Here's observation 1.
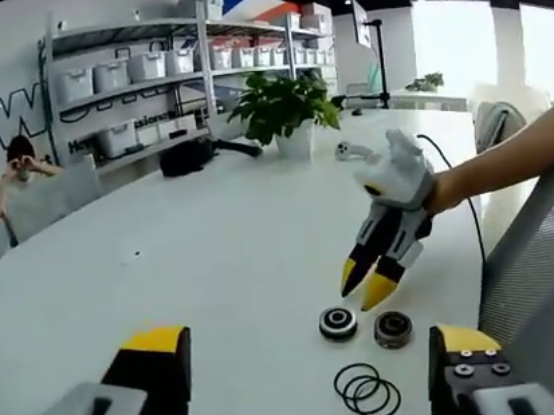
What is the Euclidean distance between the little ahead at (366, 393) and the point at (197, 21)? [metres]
2.89 m
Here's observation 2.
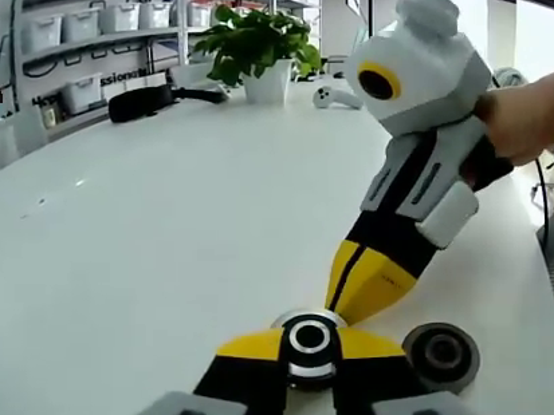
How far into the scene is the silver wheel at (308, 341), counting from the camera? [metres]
0.13 m
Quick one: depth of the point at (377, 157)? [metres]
0.37 m
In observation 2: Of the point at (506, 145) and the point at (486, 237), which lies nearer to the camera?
the point at (506, 145)
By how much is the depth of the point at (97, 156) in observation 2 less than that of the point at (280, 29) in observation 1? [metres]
2.74 m
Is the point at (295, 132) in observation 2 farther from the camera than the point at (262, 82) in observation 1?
no
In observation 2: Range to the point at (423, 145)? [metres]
0.15 m
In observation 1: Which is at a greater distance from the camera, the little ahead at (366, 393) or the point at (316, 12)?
the point at (316, 12)
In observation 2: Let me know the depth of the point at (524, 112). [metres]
0.12 m
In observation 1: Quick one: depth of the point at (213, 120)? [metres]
1.44 m
